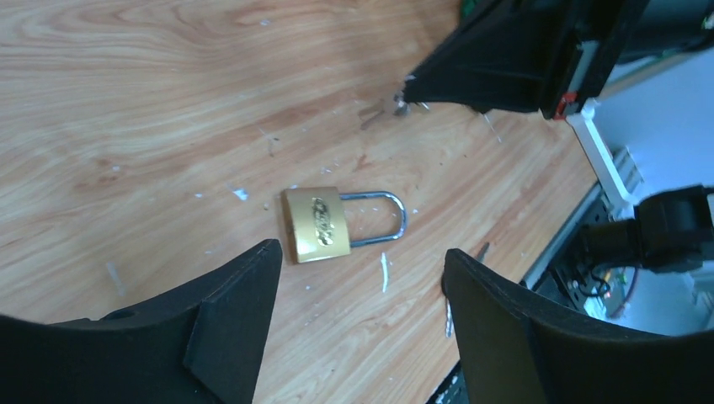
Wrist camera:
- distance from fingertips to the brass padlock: 13.2cm
